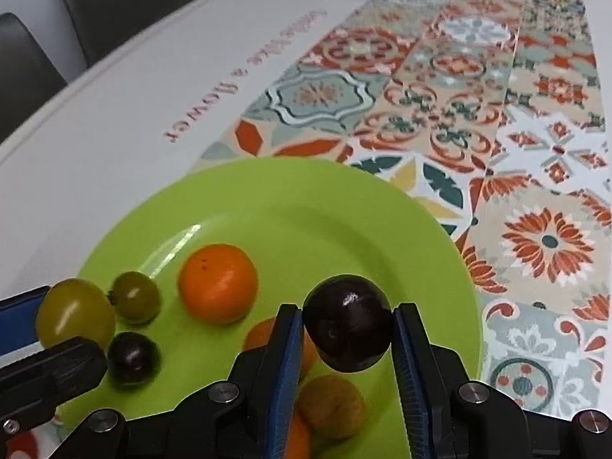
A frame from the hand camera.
[request] Hey, quick question: would the dark purple fruit located at (346, 312) be too wide for the gripper if the fingers open to 50 mm?
[reply] no
[request] Direction check: does moving the green fruit located at (74, 309) to the dark purple fruit located at (346, 312) mean going left or right in the image?
[reply] right
[request] From the camera's view, does the green plate located at (309, 219) sit to the right or to the left of the green fruit located at (74, 309)?
[reply] right
